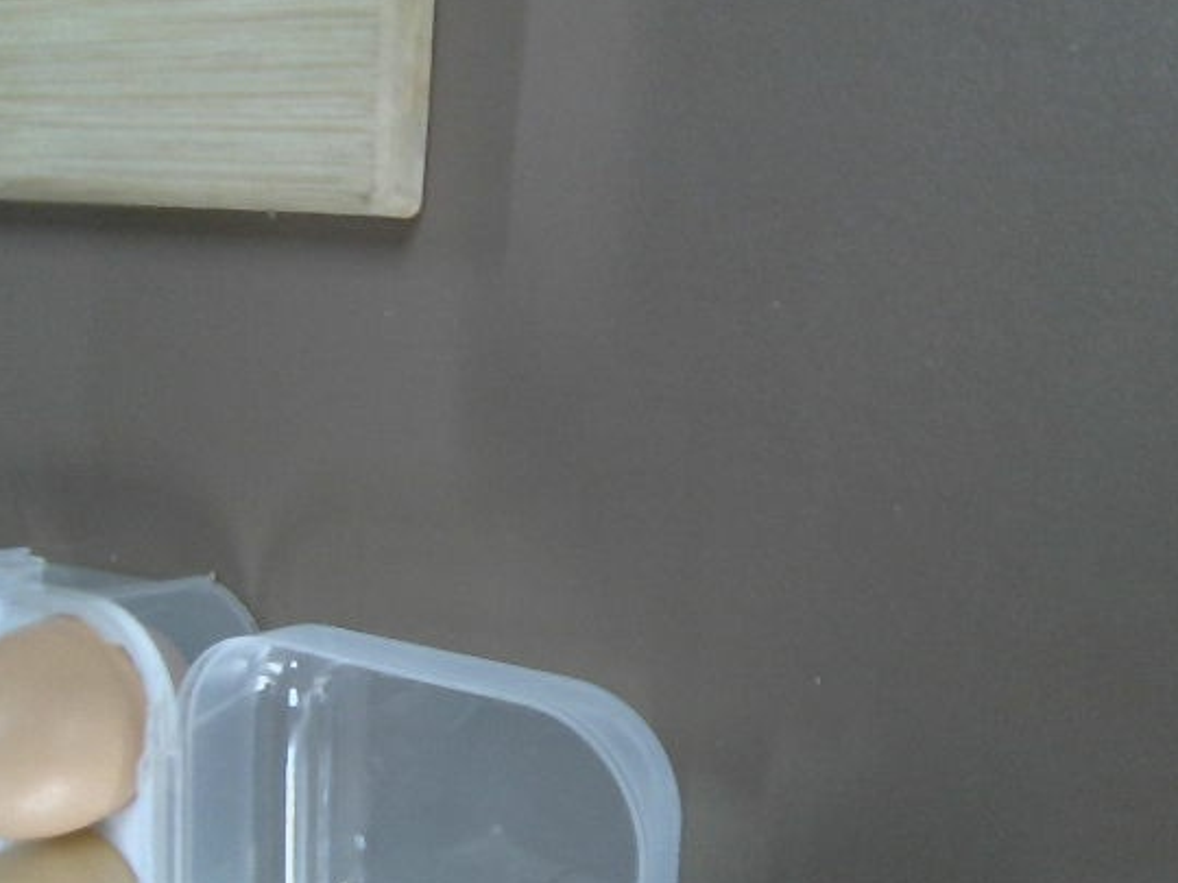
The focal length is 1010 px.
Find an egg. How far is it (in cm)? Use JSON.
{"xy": [31, 731], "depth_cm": 19.3}
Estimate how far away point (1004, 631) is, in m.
0.179
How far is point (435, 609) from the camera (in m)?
0.219
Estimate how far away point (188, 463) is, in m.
0.238
